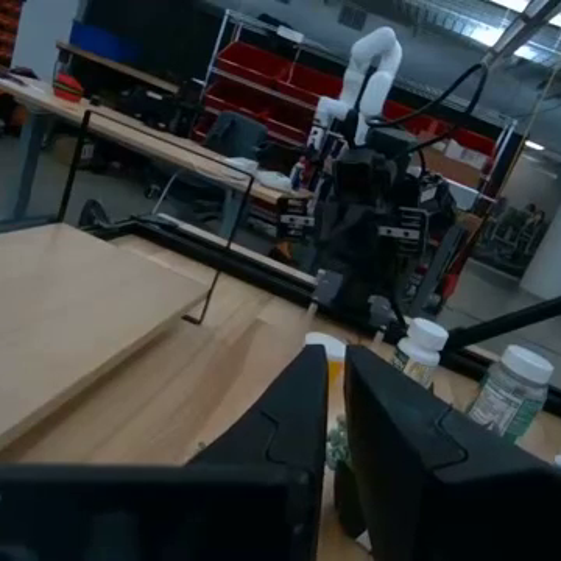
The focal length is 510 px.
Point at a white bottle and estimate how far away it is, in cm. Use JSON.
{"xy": [415, 356], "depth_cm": 57.1}
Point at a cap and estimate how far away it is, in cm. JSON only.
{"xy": [519, 359], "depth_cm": 52.6}
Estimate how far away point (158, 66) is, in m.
4.900
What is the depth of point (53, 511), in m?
0.034
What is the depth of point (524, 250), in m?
4.824
